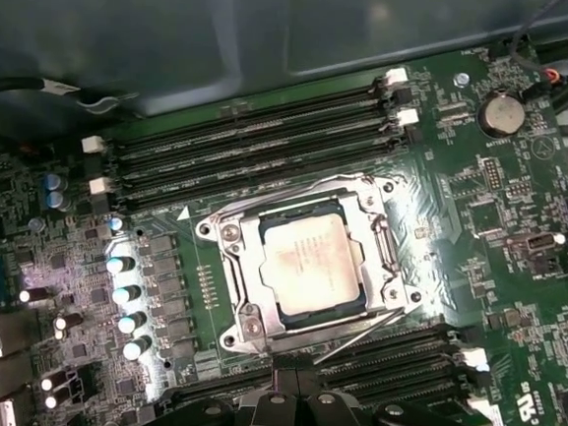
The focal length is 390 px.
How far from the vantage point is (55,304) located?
0.186 m

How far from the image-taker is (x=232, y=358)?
18.7 cm

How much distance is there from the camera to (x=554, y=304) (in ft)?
0.649

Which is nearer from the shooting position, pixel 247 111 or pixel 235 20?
pixel 235 20

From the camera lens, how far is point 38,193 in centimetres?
19.1

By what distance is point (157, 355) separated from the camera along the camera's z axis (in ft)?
0.610

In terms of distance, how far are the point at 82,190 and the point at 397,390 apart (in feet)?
0.598

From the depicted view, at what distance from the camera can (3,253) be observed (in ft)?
0.614

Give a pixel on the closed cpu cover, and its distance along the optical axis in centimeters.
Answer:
(243, 283), 18.7 centimeters

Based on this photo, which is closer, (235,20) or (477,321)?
(235,20)

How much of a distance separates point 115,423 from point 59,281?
7.4 centimetres

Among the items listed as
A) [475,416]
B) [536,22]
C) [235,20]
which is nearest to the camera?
[235,20]

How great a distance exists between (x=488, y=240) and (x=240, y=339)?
0.133 meters

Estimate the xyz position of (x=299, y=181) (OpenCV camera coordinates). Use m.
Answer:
(0.008, -0.016, 0.196)

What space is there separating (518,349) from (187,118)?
202mm

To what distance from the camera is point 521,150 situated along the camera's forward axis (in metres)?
0.205

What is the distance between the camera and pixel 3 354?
0.156 metres

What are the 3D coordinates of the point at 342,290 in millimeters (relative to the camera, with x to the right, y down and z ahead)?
(27, 37, 186)
